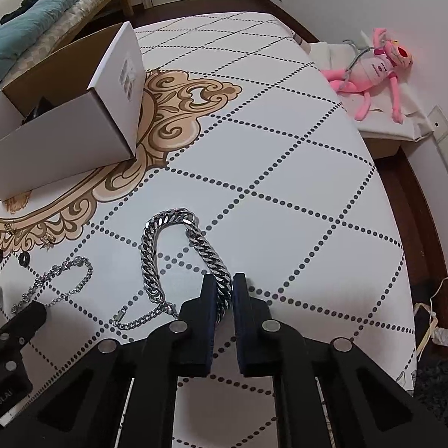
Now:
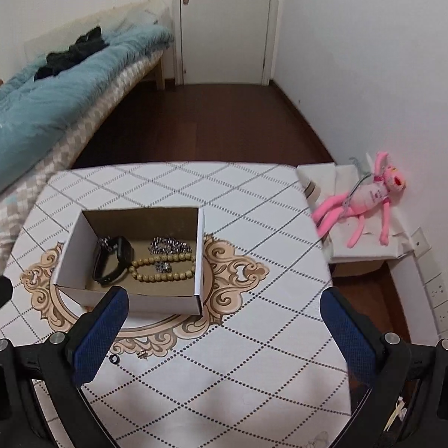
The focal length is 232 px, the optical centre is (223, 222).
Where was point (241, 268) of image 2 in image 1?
[197, 91]
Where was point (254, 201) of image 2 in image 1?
[217, 35]
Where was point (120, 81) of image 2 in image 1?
[77, 9]
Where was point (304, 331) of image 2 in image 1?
[317, 168]
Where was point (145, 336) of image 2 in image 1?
[58, 213]
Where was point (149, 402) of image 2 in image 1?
[64, 323]
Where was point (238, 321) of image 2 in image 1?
[193, 158]
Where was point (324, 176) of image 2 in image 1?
[317, 54]
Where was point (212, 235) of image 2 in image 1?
[159, 68]
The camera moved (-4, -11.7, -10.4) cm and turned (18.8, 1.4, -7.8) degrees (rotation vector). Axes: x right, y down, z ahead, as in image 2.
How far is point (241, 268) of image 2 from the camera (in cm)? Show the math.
Match in image 1: (197, 91)
Lens distortion: too large to triangulate
Depth ≈ 31.1 cm
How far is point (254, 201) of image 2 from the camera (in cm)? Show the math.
Match in image 1: (217, 35)
Lens distortion: too large to triangulate
Depth ≈ 38.9 cm
